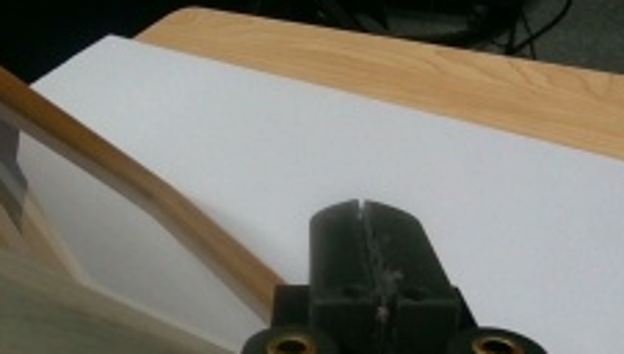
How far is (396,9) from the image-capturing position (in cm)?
174.9

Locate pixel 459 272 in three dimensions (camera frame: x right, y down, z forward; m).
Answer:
(0.066, 0.043, 0.269)

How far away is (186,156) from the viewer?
393mm

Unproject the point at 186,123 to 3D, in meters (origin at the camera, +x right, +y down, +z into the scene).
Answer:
(-0.088, -0.037, 0.424)

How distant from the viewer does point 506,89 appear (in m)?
0.398

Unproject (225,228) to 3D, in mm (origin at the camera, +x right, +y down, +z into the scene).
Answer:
(-48, 28, 329)

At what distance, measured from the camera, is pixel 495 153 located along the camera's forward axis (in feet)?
1.065

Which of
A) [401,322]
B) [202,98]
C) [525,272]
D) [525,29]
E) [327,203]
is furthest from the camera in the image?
[525,29]

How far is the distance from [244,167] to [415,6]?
1351 mm

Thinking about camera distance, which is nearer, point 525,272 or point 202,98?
point 525,272

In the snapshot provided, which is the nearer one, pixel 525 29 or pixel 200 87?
pixel 200 87

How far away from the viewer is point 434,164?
0.329 m

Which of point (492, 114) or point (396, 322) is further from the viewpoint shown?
point (492, 114)

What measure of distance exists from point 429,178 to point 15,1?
85.9 centimetres

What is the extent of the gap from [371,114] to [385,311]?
12.01 inches

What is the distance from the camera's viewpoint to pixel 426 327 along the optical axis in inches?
3.10

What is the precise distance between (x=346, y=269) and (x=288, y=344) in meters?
0.018

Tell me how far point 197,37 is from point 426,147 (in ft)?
1.002

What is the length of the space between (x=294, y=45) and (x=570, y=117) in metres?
0.238

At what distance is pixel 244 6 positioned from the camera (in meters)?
1.509

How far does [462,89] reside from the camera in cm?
41.0

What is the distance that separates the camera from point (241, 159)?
0.376 metres

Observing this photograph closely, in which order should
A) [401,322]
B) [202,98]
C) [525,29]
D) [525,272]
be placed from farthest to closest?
[525,29], [202,98], [525,272], [401,322]
